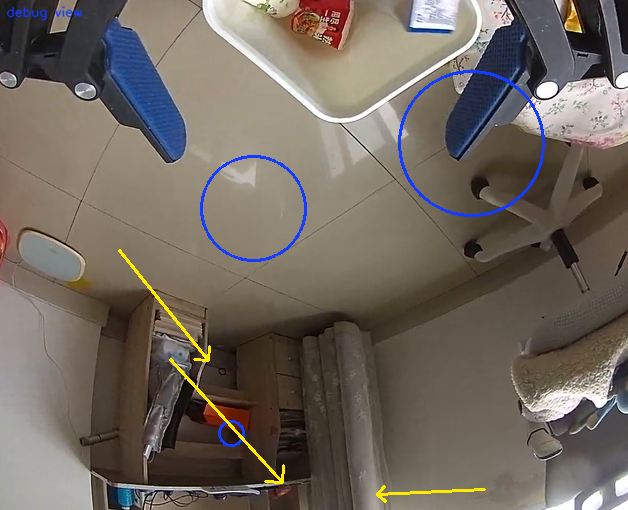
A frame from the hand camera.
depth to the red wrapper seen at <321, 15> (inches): 15.0
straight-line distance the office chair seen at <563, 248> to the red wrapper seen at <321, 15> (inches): 34.1
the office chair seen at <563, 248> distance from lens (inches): 28.6
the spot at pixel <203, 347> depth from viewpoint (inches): 44.6
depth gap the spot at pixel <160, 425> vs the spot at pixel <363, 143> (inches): 4.9
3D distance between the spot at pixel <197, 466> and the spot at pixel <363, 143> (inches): 54.6
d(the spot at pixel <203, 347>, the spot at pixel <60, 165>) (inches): 32.1
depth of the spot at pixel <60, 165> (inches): 23.2
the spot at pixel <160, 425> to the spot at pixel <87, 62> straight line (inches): 40.9
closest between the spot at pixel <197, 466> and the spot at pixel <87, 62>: spot at pixel <87, 62>
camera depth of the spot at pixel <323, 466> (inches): 43.1
